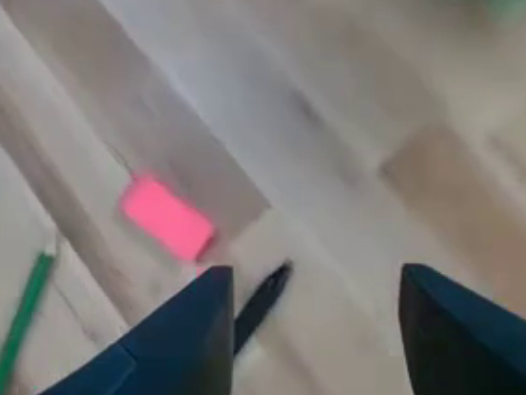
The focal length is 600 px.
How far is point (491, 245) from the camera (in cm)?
25.3
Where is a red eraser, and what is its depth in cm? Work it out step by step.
Position in the image: (154, 210)
Edge pixels: (154, 235), (181, 200)
Size in the image = sqrt((181 - 154)^2 + (235 - 200)^2) = 44 px
Physical size: about 2.1 cm
Depth = focal length * physical size / size in the image = 600 * 2.1 / 44 = 28.6 cm
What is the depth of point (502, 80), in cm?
26.6
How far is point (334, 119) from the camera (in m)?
0.277
